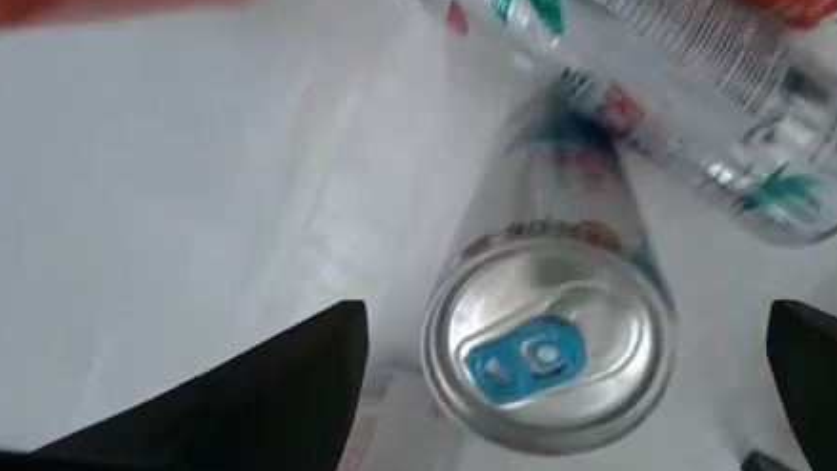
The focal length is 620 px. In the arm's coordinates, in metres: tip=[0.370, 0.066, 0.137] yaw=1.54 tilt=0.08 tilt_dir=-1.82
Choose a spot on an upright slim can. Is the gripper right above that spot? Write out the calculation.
Upright slim can: pixel (546, 344)
Spot straight below the gripper: (561, 289)
Offset right in the picture ~ -0.003 m
Offset up in the picture ~ -0.013 m
Picture right, in the arm's axes = (cos(yaw), sin(yaw)) = (cos(1.54), sin(1.54)) = (0.031, 1.000)
Picture up, in the arm's axes = (-sin(yaw), cos(yaw)) = (-1.000, 0.031)
Move = offset right * picture right + offset up * picture up = -0.003 * (0.031, 1.000) + (-0.013) * (-1.000, 0.031) = (0.013, -0.003) m
Goal = tip + move = (0.370, 0.066) + (0.013, -0.003) = (0.383, 0.063) m
Length of the move = sqrt(0.013**2 + (-0.003)**2) = 0.013 m
Lined up (within 0.02 m)? 0.013 < 0.02, so yes
